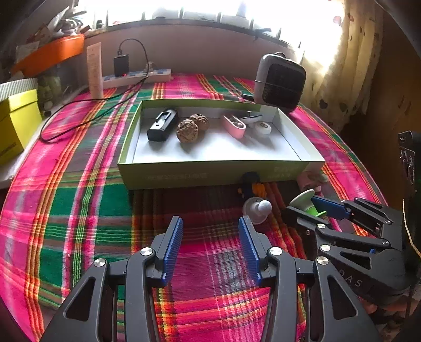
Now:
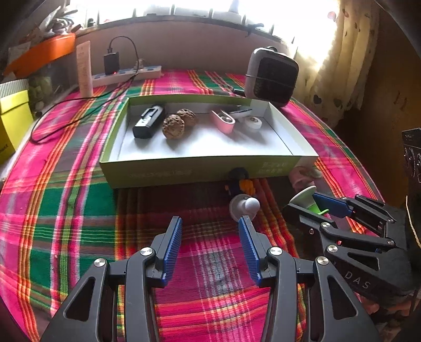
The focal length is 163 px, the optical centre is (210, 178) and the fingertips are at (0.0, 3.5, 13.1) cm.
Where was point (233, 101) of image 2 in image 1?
[243, 107]
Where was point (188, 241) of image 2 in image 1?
[203, 241]
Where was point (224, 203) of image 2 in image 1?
[238, 205]
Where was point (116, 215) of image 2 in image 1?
[132, 215]
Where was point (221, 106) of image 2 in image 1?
[232, 111]
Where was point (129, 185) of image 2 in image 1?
[145, 187]
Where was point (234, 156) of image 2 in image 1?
[245, 161]
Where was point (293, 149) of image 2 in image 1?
[301, 154]
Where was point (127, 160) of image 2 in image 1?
[143, 162]
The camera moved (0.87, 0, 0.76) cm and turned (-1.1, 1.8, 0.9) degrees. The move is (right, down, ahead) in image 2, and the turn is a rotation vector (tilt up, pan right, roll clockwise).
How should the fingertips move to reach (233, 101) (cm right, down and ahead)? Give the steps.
In image 1: (243, 107)
Lens distortion: small
Corrected for the turn = (243, 107) rotated by (1.1, -1.8, -0.9) degrees = (237, 103)
Parallax in x = 237 - 233 = 4 px, too small to triangulate
Depth by eye ≈ 24.7 cm
Right of the camera ≈ 3.8 cm
Down from the camera ≈ -12.8 cm
Offset = (right, down, depth) - fingertips = (3.8, -12.8, 24.7) - (0.0, 3.5, 13.1) = (3.8, -16.3, 11.6) cm
Between the fingers? no
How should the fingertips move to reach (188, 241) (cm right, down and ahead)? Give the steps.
In image 1: (203, 241)
Lens distortion: too large to triangulate
Depth by eye ≈ 12.4 cm
Right of the camera ≈ -1.8 cm
Down from the camera ≈ 5.0 cm
Offset = (right, down, depth) - fingertips = (-1.8, 5.0, 12.4) - (0.0, 3.5, 13.1) = (-1.8, 1.5, -0.7) cm
Between the fingers? maybe
